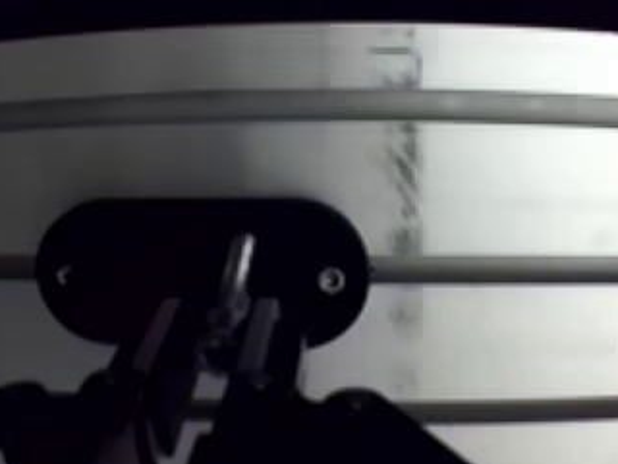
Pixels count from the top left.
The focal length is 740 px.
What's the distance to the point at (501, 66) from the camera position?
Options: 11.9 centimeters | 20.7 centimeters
20.7 centimeters
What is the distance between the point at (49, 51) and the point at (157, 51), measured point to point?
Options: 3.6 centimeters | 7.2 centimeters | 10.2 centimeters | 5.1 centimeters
3.6 centimeters
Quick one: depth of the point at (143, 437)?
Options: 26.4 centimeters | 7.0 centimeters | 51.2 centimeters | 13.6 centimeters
13.6 centimeters
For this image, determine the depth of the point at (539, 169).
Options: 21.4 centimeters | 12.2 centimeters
21.4 centimeters
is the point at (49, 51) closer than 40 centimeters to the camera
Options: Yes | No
Yes
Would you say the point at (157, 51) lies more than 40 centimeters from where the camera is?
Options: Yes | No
No
